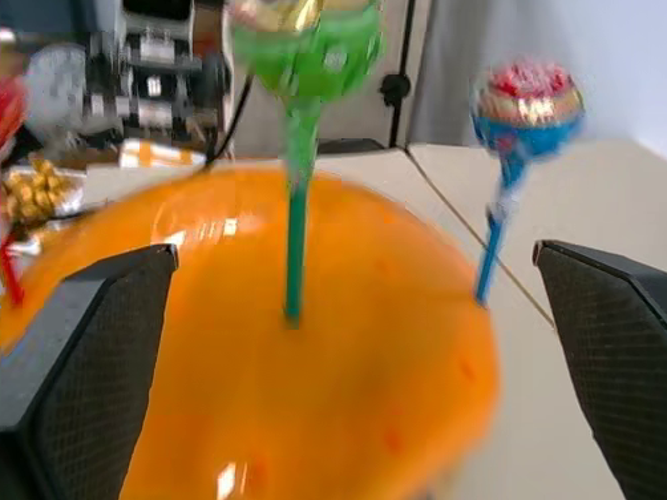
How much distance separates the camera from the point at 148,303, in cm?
About 8.9 centimeters
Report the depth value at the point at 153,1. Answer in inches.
About 11.9 inches
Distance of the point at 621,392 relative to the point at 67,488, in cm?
About 7.5 centimeters
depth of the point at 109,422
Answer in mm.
About 73 millimeters
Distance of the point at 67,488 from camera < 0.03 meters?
No
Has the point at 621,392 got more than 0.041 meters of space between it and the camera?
Yes
